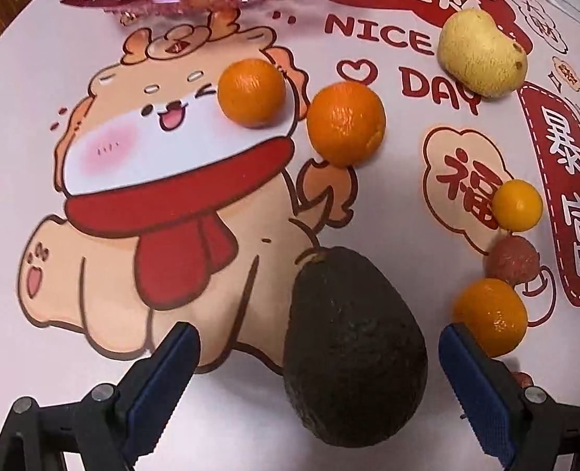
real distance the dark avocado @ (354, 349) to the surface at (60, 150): 0.224 m
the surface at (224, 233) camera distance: 0.165 m
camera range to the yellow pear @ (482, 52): 0.162 m
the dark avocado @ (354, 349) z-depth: 0.095 m
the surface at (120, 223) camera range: 0.165 m
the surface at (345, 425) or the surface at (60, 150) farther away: The surface at (60, 150)
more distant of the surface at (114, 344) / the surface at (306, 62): The surface at (306, 62)
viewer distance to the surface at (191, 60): 0.204 m
